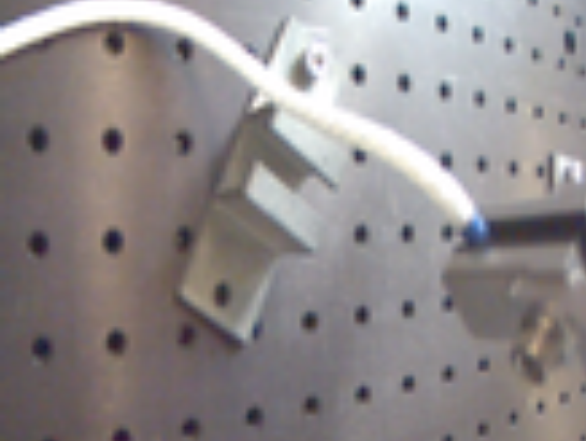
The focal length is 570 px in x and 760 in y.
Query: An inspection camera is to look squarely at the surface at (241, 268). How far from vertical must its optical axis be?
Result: ~1°
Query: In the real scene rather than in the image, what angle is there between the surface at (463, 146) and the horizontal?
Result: ~0°
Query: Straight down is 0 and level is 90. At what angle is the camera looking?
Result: ~30°
